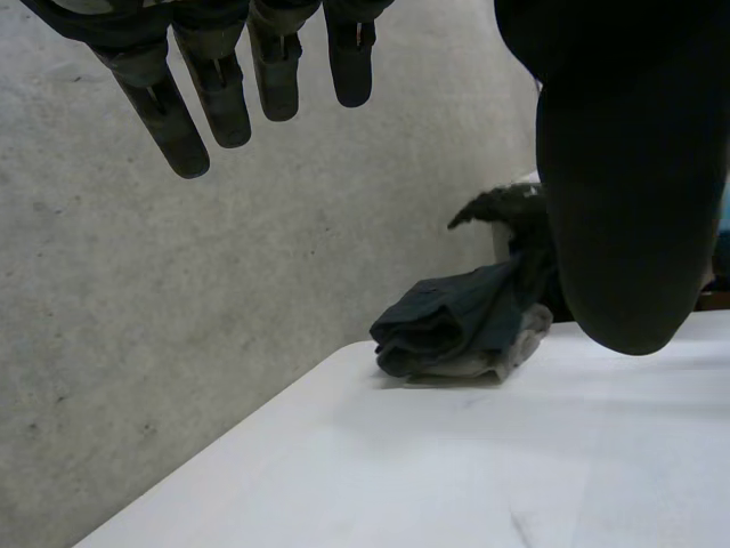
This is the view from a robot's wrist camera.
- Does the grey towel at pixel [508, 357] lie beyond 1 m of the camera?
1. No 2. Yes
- 1
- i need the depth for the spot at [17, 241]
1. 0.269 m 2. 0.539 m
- 2
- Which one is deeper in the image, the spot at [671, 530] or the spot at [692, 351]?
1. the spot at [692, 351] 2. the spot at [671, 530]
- 1
